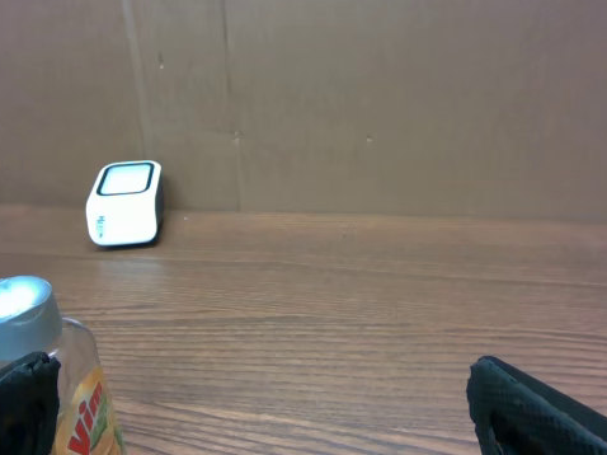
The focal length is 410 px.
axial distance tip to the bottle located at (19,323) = 6 cm
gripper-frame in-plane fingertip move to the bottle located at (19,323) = 10 cm to the left / 3 cm down
